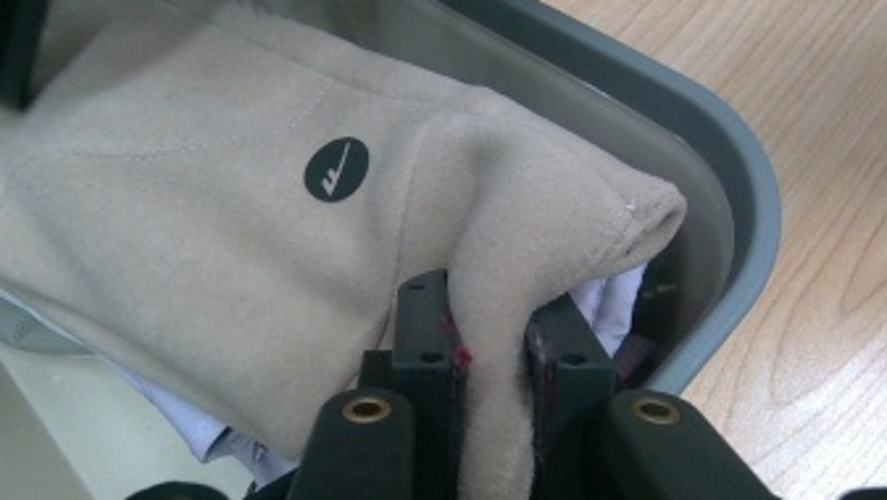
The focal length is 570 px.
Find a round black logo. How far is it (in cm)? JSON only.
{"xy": [335, 169], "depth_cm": 14.3}
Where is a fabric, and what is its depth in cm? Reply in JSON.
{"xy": [240, 172], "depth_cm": 15.2}
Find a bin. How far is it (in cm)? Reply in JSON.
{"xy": [38, 427], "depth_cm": 20.6}
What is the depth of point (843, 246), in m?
0.189
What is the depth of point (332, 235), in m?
0.137
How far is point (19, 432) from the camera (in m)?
0.201
